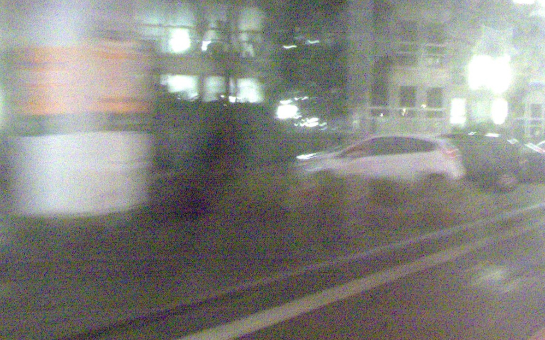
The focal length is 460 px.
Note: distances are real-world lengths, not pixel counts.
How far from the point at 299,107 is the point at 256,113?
144 centimetres

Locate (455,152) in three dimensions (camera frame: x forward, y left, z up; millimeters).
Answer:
(10292, -4051, 385)

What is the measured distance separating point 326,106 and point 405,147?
4968mm

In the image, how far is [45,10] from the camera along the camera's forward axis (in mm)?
5519

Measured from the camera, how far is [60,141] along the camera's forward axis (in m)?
5.59

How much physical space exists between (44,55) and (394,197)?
18.8 ft

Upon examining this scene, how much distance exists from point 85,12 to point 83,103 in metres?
1.10

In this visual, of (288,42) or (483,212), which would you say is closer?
(483,212)

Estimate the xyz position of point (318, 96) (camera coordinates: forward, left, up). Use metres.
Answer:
(14.73, -1.49, 2.29)

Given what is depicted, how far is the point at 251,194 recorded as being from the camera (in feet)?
25.8

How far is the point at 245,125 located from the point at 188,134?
2641mm

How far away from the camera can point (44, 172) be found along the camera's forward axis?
5703 millimetres

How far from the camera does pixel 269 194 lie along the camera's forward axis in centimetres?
781

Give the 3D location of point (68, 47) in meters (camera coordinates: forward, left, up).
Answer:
(5.50, 2.53, 1.46)

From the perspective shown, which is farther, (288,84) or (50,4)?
(288,84)

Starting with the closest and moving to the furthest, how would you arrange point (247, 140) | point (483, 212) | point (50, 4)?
point (50, 4), point (483, 212), point (247, 140)

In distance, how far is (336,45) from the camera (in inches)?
620

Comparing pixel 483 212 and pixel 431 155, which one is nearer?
pixel 483 212

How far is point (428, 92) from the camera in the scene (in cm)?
2689

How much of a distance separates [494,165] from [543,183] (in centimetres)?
290

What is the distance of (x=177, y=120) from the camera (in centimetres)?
1225

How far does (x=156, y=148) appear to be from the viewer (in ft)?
38.7

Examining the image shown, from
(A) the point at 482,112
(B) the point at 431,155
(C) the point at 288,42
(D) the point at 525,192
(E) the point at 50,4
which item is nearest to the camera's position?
(E) the point at 50,4
